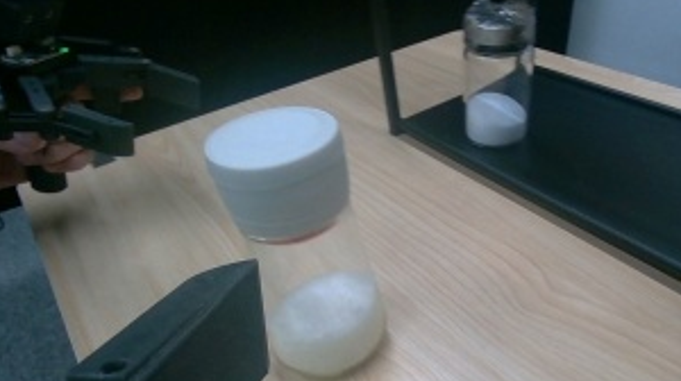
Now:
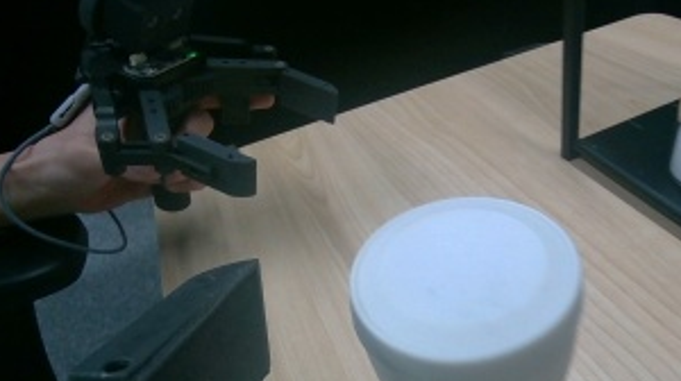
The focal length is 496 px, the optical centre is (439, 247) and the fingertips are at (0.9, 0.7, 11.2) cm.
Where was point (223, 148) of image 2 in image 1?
[103, 116]
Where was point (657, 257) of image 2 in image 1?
[456, 191]
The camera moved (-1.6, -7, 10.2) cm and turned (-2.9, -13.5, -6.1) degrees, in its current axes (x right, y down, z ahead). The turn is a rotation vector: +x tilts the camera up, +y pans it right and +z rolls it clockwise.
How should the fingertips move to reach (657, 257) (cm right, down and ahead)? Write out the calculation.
Match in image 1: (456, 191)
Lens distortion: small
Corrected for the turn = (456, 191) rotated by (2.9, 13.5, 6.1) degrees = (584, 171)
Parallax in y = 171 - 257 = -86 px
Pixels from centre = 171 - 247 = -76 px
Depth = (focal length · move down - pixels from centre · move ahead) / parallax = (496 · (-7) - (-76) · 10.2) / (-86) = (-3472 - (-775.2)) / (-86) = -2696.8 / (-86) = 31.4 cm
Right of the camera = (x - centre x) · depth / focal length = (657 - 439) · 31.4 / 496 = 13.8 cm
Down from the camera = (y - centre y) · depth / focal length = (257 - 247) · 31.4 / 496 = 0.6 cm
From the fingertips = (right, down, depth) - fingertips = (13.8, 0.6, 31.4) - (0.9, 0.7, 11.2) = (12.9, -0.1, 20.2) cm
If I closed now, would that point be between the fingertips? no
